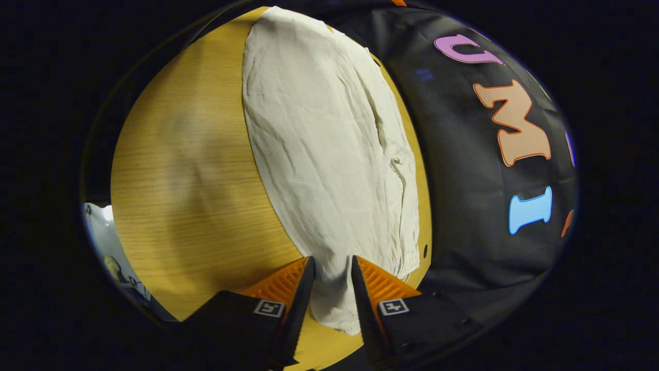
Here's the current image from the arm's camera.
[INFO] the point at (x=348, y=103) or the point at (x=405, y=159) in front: The point at (x=348, y=103)
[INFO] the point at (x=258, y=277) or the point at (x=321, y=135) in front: The point at (x=258, y=277)
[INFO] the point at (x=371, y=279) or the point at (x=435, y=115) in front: The point at (x=371, y=279)
